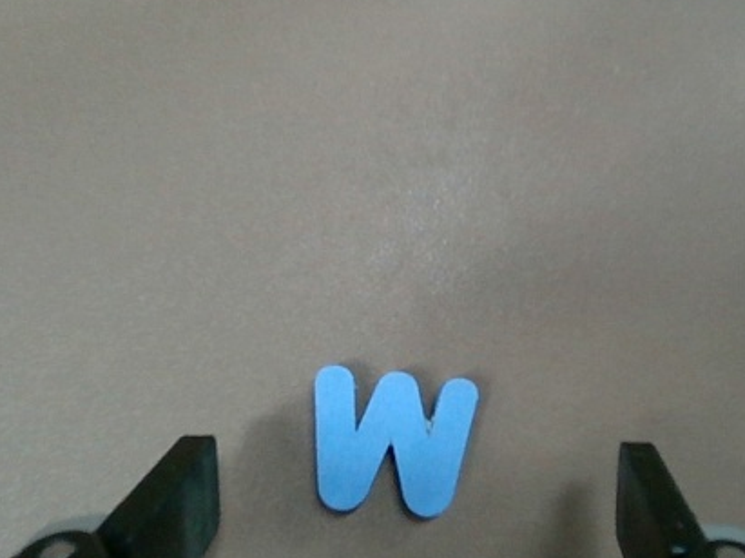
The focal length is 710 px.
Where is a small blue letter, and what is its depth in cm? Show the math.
Location: (394, 439)
Edge pixels: (314, 436), (465, 452)
Span in pixels = √((465 - 314)² + (452 - 436)²) = 152 px
True span ≈ 3.5 cm
Distance = focal length × true span / span in pixels = 710 × 3.5 / 152 = 16.3 cm
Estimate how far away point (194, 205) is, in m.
0.18
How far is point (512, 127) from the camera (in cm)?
19.6
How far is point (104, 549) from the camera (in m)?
0.11
